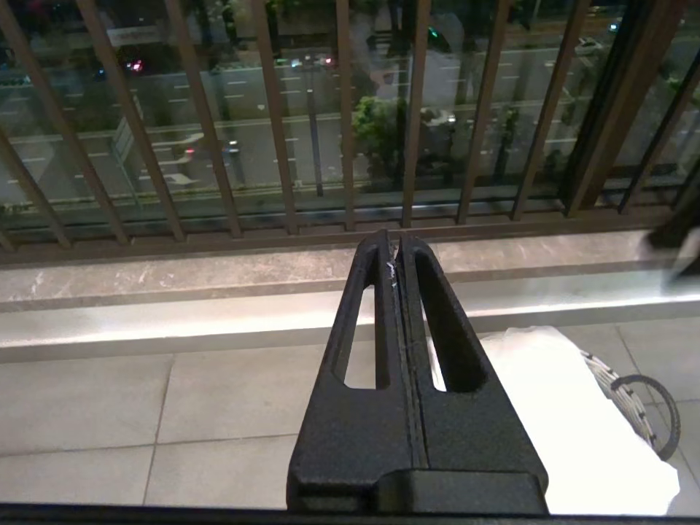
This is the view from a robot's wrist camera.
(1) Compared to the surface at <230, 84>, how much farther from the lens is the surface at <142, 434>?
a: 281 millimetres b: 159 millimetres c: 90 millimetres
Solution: a
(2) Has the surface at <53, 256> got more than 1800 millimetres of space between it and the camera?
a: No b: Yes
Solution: a
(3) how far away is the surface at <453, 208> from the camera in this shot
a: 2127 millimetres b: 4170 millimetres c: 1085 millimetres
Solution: c
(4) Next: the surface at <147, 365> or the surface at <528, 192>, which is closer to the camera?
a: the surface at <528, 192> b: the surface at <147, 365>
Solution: a
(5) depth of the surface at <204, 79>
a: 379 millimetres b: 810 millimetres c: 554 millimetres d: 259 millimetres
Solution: b
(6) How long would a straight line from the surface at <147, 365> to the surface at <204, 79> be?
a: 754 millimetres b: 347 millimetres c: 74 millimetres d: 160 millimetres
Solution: a
